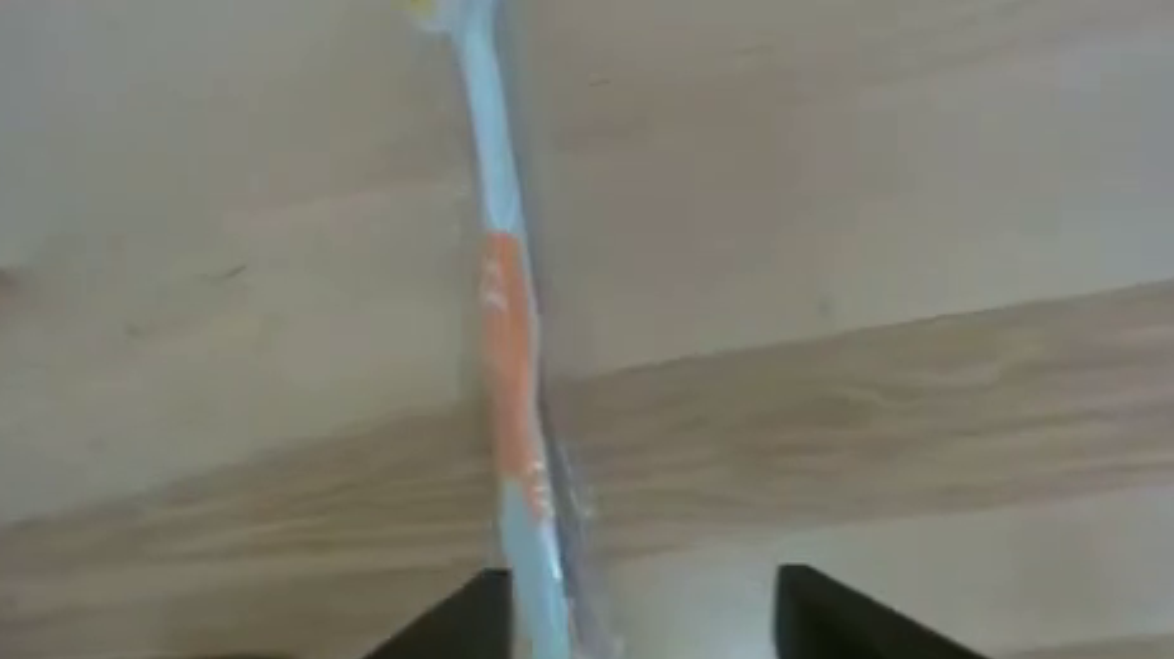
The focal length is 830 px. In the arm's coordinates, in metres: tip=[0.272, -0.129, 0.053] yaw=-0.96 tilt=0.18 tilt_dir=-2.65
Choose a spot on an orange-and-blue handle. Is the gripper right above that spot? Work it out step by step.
Orange-and-blue handle: at (510, 371)
Going straight down, the gripper lands at: (636, 386)
Offset right in the image ≈ -0.026 m
Offset up in the image ≈ 0.003 m
Image right, in the arm's axes = (cos(yaw), sin(yaw)) = (cos(-0.96), sin(-0.96)) = (0.574, -0.819)
Image up, in the arm's axes = (-sin(yaw), cos(yaw)) = (0.819, 0.574)
Move = offset right · image right + offset up · image up = -0.026 · (0.574, -0.819) + 0.003 · (0.819, 0.574) = (-0.012, 0.023) m
Goal = tip + move = (0.272, -0.129) + (-0.012, 0.023) = (0.260, -0.106) m
Length of the move = √((-0.012)² + 0.023²) = 0.026 m
Lined up (within 0.02 m)? 0.026 ≥ 0.02, so no
